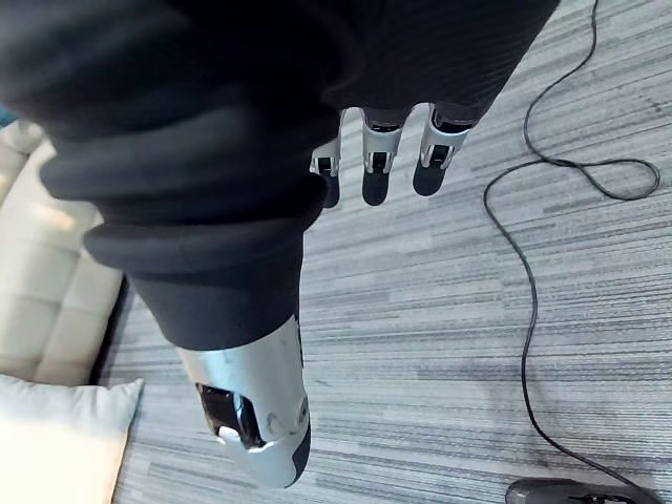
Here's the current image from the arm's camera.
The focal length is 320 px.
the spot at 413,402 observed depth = 0.643 metres
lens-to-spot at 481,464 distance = 0.551 metres
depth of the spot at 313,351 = 0.803 metres
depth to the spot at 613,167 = 0.616 metres
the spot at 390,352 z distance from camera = 0.704 metres
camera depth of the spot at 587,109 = 0.680 metres
